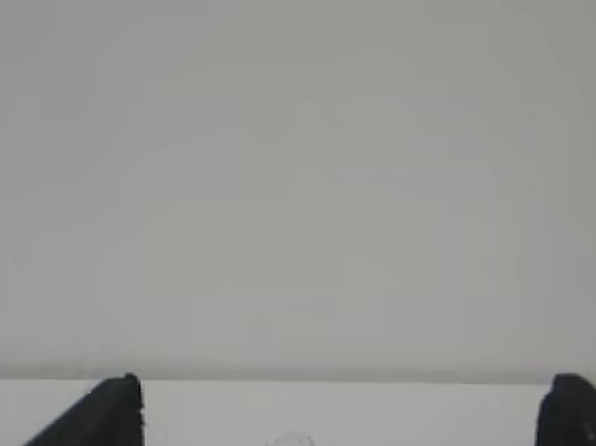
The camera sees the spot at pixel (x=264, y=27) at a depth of 57cm.
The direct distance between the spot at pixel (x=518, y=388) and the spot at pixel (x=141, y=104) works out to 41cm.
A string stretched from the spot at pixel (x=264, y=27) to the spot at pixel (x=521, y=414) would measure 39cm.
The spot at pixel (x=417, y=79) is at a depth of 57cm.
